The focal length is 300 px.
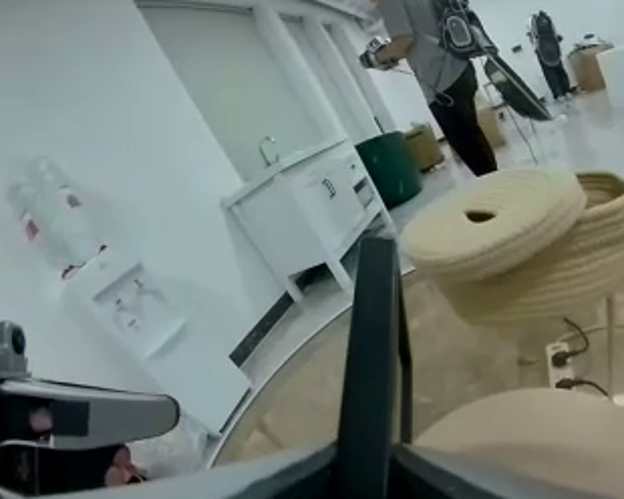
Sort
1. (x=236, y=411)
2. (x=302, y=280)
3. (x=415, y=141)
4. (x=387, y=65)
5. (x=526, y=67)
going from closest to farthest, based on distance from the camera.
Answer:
1. (x=236, y=411)
2. (x=387, y=65)
3. (x=302, y=280)
4. (x=415, y=141)
5. (x=526, y=67)

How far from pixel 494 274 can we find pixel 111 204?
1.686 metres

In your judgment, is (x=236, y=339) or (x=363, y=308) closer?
(x=363, y=308)

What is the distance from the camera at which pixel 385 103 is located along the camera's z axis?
4.458 meters

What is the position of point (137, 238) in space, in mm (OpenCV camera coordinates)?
(-877, -72, 1480)

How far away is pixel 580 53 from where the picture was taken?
10.766 ft

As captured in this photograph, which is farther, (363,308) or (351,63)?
(351,63)

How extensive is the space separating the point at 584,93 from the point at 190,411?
6.083m

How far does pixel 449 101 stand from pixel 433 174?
2054mm

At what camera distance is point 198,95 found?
2.172 m

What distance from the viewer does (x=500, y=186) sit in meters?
0.290

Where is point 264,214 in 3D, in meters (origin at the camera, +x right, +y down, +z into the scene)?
(-0.280, -0.210, 1.827)

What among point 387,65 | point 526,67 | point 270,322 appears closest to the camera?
point 387,65

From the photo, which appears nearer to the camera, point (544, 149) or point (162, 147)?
point (162, 147)

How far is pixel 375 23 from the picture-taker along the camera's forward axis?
4.747 metres

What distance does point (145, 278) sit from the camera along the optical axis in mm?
1188

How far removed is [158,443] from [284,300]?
122.6 cm

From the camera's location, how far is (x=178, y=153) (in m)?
1.785

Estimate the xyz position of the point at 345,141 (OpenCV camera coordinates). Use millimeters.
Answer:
(235, -815, 2266)

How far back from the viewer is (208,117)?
2.187 meters

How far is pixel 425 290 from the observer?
44.5cm

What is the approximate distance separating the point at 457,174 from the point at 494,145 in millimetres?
751

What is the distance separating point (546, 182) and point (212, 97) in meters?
2.535
